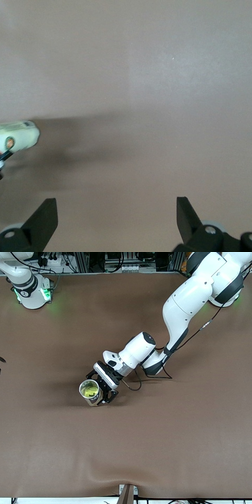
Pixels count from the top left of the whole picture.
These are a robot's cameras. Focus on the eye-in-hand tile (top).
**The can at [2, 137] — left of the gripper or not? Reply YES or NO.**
YES

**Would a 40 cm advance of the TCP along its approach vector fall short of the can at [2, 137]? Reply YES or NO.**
NO

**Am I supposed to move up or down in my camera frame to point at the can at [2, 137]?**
up

